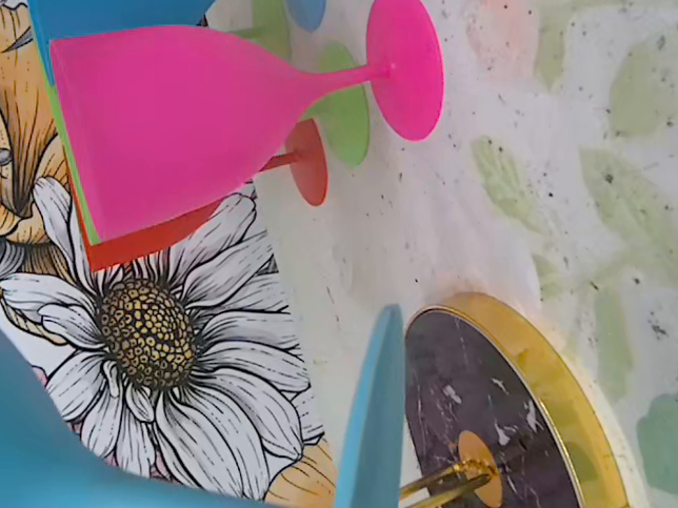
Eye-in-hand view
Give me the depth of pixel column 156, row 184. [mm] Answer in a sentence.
In this image, the depth of pixel column 156, row 184 is roughly 289 mm.
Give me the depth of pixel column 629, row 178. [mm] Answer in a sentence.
In this image, the depth of pixel column 629, row 178 is roughly 245 mm.
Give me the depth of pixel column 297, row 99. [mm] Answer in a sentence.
In this image, the depth of pixel column 297, row 99 is roughly 326 mm.
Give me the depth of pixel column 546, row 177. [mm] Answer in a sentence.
In this image, the depth of pixel column 546, row 177 is roughly 284 mm.
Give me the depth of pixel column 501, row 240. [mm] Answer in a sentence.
In this image, the depth of pixel column 501, row 240 is roughly 325 mm.
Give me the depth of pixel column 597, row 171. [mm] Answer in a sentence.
In this image, the depth of pixel column 597, row 171 is roughly 259 mm.
